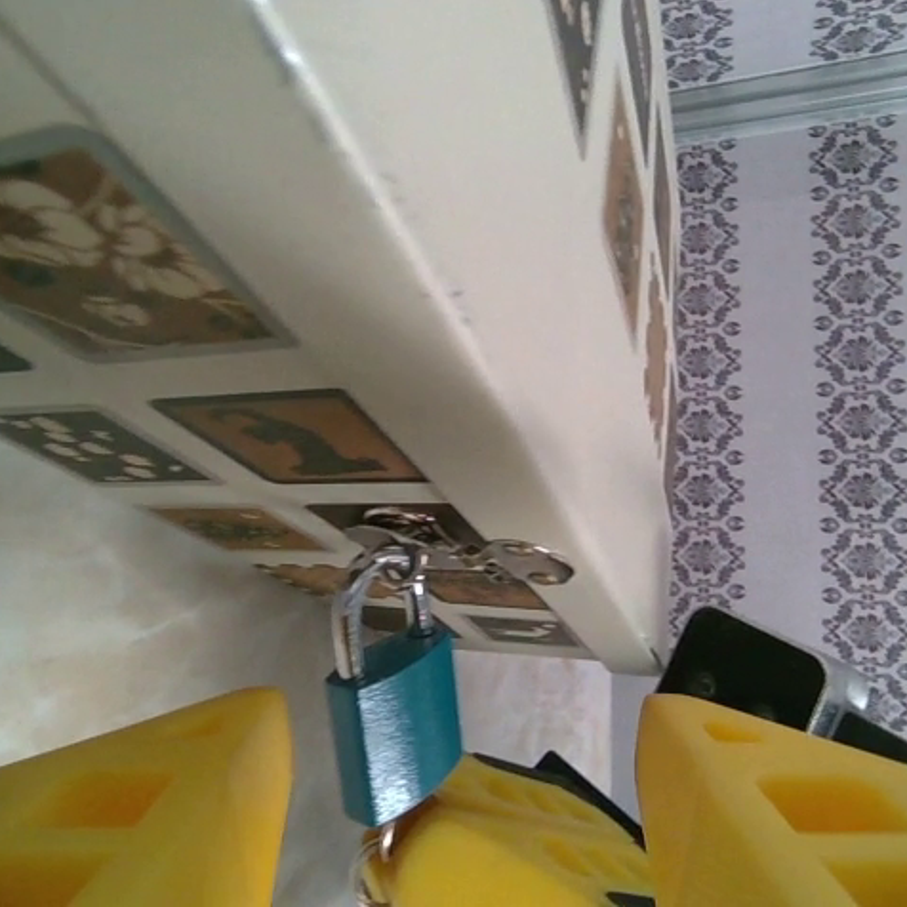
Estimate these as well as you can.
TCP lateral offset to the padlock seen at (391,696):
left 0.011 metres
the padlock seen at (391,696) forward offset from the jaw tips along the gripper's axis:
0.020 metres
